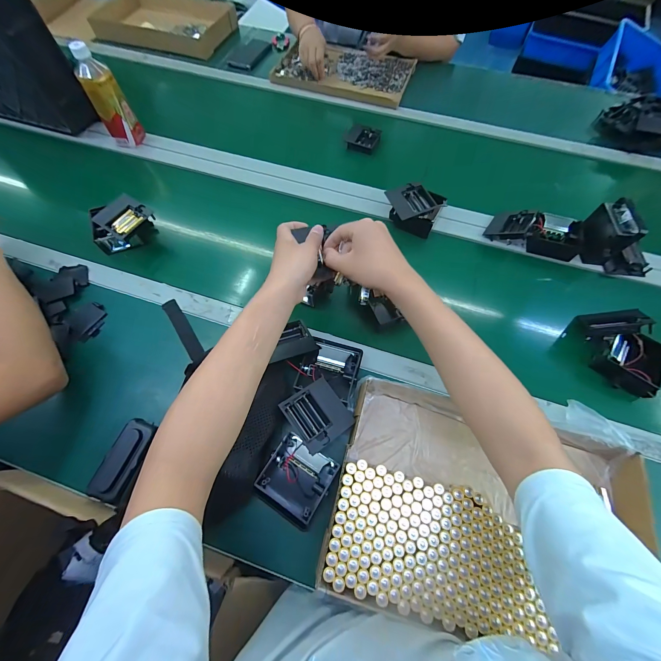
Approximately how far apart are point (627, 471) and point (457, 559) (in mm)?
273

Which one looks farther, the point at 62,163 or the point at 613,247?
the point at 62,163

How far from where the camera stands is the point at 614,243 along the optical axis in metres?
0.540

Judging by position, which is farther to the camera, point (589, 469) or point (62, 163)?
point (62, 163)

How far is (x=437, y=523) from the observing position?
36.0 cm

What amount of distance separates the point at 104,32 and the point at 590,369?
172.7 centimetres

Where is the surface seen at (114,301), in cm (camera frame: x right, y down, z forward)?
(-39.2, -5.3, 53.5)

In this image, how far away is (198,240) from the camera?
73.2 cm

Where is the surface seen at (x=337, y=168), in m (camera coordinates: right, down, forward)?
(0.026, -0.644, 1.170)

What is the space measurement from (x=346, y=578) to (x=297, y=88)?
118.6 cm

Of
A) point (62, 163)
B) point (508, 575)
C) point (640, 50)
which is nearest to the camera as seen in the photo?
point (508, 575)

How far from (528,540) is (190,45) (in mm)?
1463

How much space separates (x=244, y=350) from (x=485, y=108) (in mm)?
1237

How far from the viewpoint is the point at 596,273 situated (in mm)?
595

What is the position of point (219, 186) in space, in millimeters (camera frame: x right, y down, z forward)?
(-368, -479, 978)

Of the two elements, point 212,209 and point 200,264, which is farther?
point 212,209

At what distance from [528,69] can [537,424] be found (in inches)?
79.29

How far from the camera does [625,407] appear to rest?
1.690 ft

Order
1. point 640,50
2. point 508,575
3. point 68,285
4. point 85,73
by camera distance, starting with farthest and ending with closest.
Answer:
point 640,50, point 85,73, point 68,285, point 508,575

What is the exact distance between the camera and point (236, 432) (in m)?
0.344

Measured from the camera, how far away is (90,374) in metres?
0.481

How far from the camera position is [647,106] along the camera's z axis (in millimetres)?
762

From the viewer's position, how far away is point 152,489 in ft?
0.914
